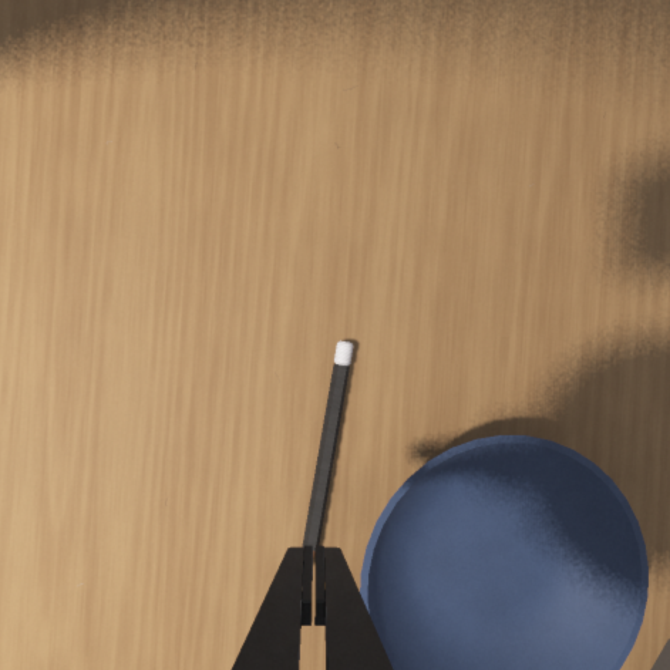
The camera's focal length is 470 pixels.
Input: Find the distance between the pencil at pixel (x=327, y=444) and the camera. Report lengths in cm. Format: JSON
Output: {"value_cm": 19.5}
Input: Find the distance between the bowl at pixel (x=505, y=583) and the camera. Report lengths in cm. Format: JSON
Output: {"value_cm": 20.6}
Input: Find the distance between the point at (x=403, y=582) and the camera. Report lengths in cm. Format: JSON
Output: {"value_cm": 19.8}
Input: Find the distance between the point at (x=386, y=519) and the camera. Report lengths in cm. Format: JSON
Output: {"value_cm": 17.9}
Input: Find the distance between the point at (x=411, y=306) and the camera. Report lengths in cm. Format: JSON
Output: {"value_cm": 20.8}
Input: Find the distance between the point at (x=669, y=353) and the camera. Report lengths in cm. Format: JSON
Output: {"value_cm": 22.1}
